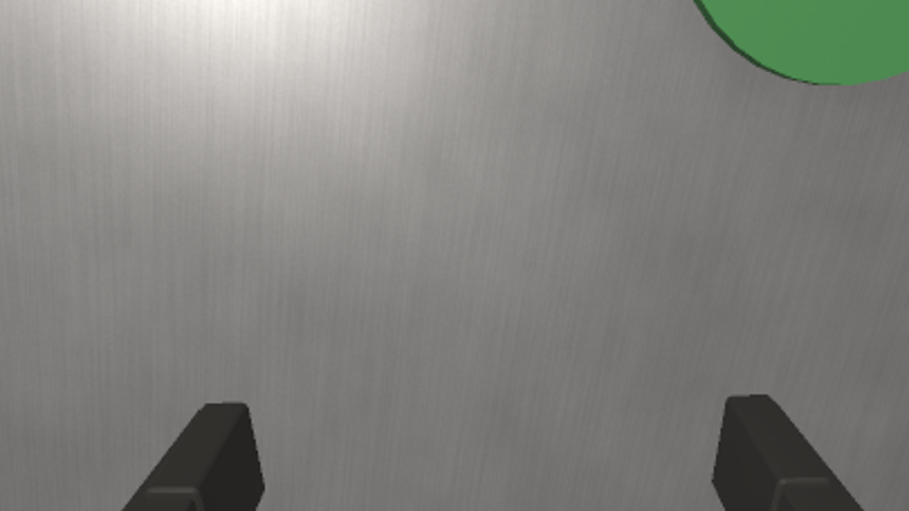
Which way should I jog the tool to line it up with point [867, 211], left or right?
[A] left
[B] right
B
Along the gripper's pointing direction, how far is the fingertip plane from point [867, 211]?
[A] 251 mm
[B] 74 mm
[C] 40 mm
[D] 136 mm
B
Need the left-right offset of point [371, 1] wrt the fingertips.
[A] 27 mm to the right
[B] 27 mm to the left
B
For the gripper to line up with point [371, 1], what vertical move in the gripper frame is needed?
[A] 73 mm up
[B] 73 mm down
A
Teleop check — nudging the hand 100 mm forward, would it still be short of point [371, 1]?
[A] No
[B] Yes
A
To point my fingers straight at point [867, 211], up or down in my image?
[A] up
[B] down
A
